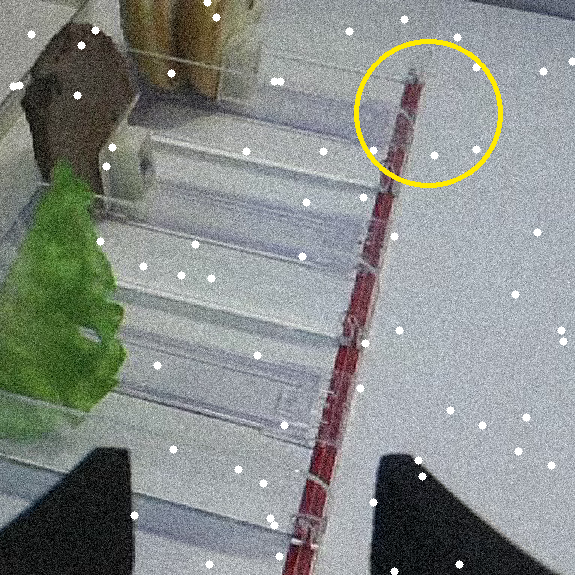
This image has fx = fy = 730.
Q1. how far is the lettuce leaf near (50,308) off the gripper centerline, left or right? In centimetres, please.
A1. left: 8.0 centimeters

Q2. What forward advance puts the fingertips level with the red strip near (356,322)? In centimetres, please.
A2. around 24.3 centimeters

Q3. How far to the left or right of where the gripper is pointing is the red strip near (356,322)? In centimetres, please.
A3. right: 5.0 centimeters

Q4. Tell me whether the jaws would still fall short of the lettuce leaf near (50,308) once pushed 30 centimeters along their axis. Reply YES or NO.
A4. NO

